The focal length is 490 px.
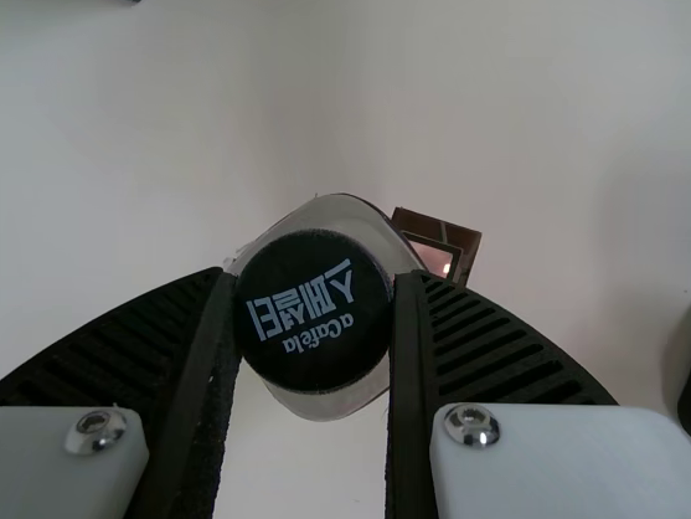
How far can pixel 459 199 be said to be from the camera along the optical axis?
0.32 meters

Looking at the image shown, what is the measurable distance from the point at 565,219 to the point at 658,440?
26.4cm

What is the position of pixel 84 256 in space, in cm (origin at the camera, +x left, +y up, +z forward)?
(19.0, 0.2, 35.4)

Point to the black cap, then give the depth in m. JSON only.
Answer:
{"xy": [313, 311], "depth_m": 0.117}

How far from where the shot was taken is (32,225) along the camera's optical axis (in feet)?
1.19

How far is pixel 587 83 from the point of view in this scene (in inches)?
12.24

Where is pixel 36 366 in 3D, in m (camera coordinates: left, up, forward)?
(0.054, -0.019, 0.086)

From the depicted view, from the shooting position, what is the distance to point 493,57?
0.32 m

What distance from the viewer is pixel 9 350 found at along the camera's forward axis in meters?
0.35

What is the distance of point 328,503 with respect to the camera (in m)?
0.31

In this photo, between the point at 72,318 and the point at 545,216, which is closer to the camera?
the point at 545,216

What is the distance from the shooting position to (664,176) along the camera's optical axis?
0.30 metres

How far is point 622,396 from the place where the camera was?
0.957 feet

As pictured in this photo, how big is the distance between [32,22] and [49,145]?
4.19 inches

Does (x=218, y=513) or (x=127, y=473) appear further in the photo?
(x=218, y=513)

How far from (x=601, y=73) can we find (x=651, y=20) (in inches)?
1.94

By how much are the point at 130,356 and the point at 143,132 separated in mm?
308

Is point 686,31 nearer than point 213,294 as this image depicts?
No
